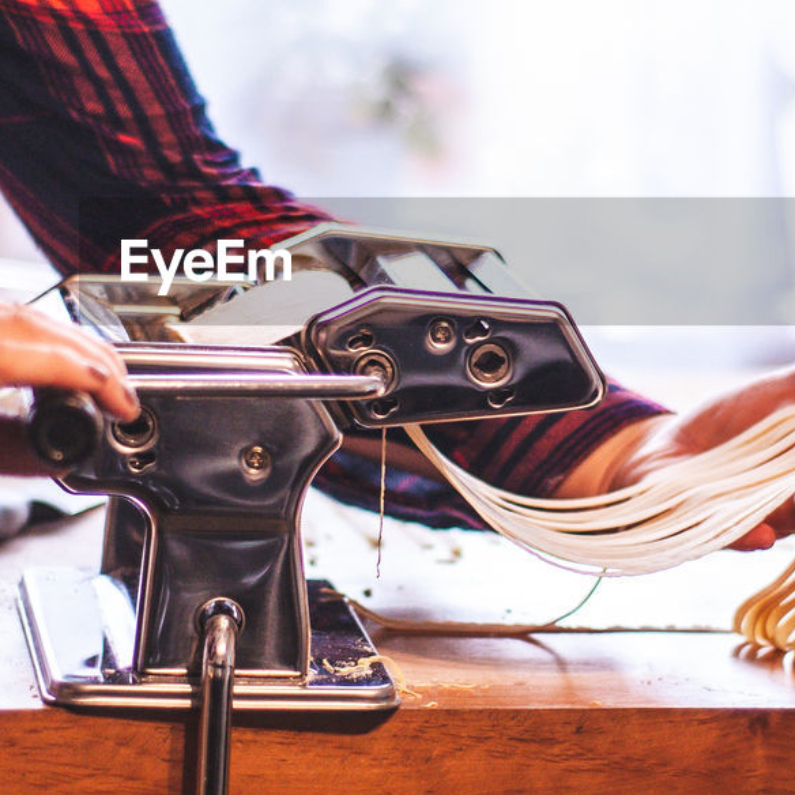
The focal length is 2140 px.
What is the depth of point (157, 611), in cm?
77.7
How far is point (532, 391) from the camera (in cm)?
82.7
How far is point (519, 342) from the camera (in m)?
0.822
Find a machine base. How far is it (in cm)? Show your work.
Position in the image: (108, 648)
Endpoints: (21, 624), (394, 684)
Span in pixels = sqrt((394 - 21)**2 + (684 - 624)**2) = 378 px
Actual span ~ 14.2 cm
Depth = focal length * actual span / span in pixels = 2140 * 14.2 / 378 = 80.4 cm
